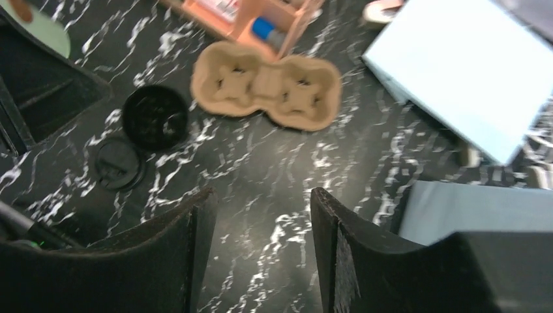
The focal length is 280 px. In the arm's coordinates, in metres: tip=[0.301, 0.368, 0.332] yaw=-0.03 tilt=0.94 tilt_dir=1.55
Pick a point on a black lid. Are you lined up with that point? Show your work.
Black lid: pixel (120, 164)
Where the gripper would land if lowered straight down: (272, 183)
Offset right in the picture ≈ -0.237 m
Offset up in the picture ≈ 0.031 m
Picture right, in the arm's axes = (cos(yaw), sin(yaw)) = (cos(-0.03), sin(-0.03)) = (1.000, -0.030)
Picture up, in the arm's axes = (-sin(yaw), cos(yaw)) = (0.030, 1.000)
Move = offset right · picture right + offset up · picture up = -0.237 · (1.000, -0.030) + 0.031 · (0.030, 1.000) = (-0.236, 0.038) m
New position = tip + move = (0.301, 0.368) + (-0.236, 0.038) = (0.065, 0.406) m
Distance to move = √((-0.236)² + 0.038²) = 0.239 m
Lined up (within 0.02 m)? 0.239 ≥ 0.02, so no
